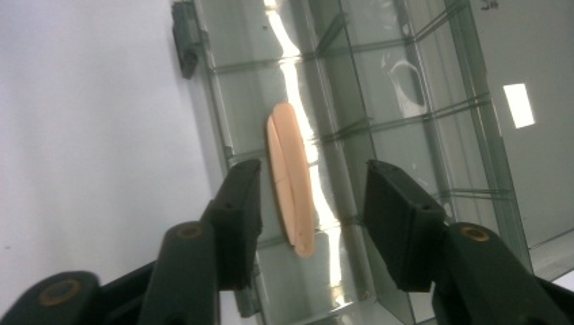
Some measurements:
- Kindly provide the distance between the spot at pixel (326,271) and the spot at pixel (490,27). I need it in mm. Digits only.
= 180
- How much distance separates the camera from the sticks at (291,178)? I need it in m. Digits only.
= 0.151
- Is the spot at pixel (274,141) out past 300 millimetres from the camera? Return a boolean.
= false
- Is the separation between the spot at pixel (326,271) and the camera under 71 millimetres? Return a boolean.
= false
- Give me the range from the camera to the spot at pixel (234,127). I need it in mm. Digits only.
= 159
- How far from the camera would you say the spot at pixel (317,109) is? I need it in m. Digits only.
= 0.166
